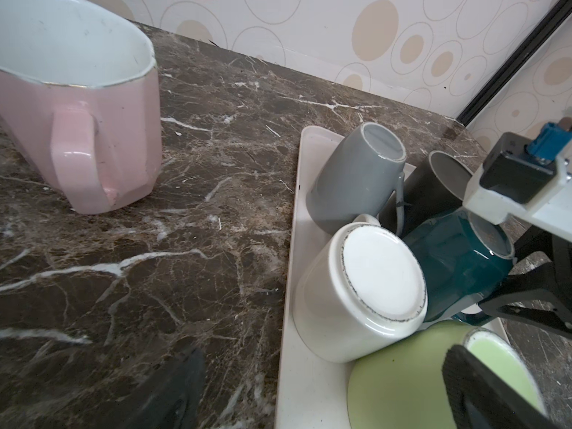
Operator: If this photo were flipped vertically, which side would the white mug located at x=373, y=274 be on, left or right?
Robot: right
Operator: A gripper sweeps horizontally across the image from the right edge to the left edge. Which does it pass first, the dark teal mug located at x=453, y=263 or the pink mug located at x=69, y=114?
Robot: the dark teal mug
Operator: If the pink mug located at x=69, y=114 is the target, is a leftward correction in the camera view the wrong move?
Robot: no
Operator: Would pushing the dark teal mug located at x=453, y=263 toward the gripper mean moving it rightward in the camera's view?
Robot: no
